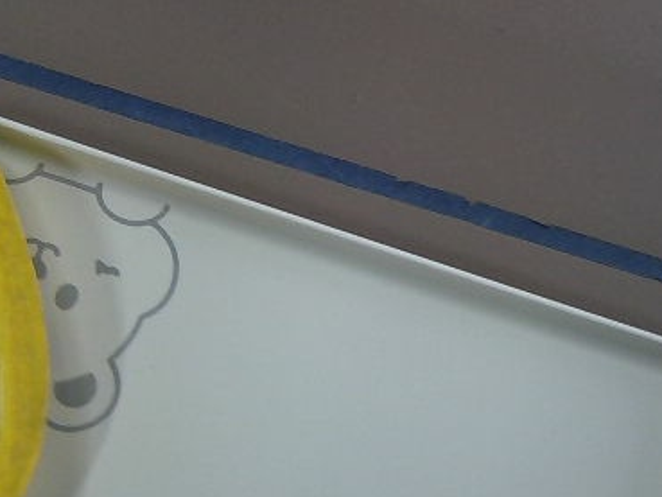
How far back from the lens is point column 560, row 363 (cm)? Round it. Don't use digits.
Thirty-five centimetres.

What is the depth value of point column 322, row 95 (cm)? Round it. Don't use digits.
Thirty-six centimetres.

Compute the norm of the vector from point column 54, row 445 to point column 427, row 483. [cm] Round it. Don't use digits.
Fifteen centimetres.

